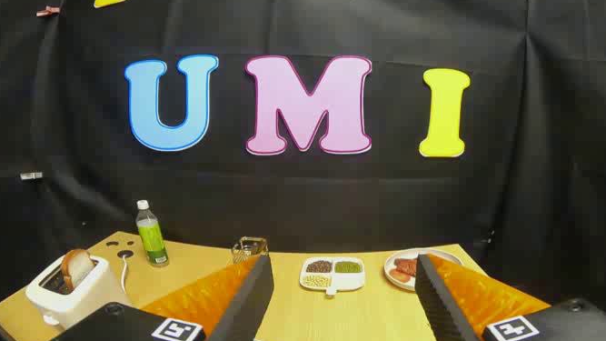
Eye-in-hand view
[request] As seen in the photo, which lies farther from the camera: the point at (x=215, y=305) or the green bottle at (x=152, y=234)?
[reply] green bottle at (x=152, y=234)
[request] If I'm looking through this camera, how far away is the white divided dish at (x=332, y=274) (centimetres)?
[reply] 69.9
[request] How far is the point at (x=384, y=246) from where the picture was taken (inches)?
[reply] 35.4
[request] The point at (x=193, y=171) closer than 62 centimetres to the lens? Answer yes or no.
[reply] no
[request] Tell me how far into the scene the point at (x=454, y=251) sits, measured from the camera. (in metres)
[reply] 0.764
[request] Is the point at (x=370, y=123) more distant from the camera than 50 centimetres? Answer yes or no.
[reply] yes
